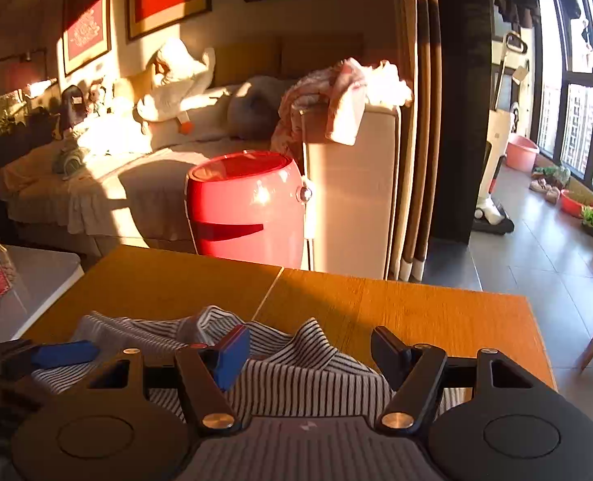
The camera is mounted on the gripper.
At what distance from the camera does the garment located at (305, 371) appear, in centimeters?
16.5 cm, roughly.
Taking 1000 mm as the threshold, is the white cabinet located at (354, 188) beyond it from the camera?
no
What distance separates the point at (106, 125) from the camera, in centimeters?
It's 165.4 cm away.
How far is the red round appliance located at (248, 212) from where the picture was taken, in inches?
Estimated at 22.1 in.
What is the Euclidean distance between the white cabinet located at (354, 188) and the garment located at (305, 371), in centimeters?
Somewhere around 64.7 cm.
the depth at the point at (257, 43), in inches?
Depth: 52.5 in.
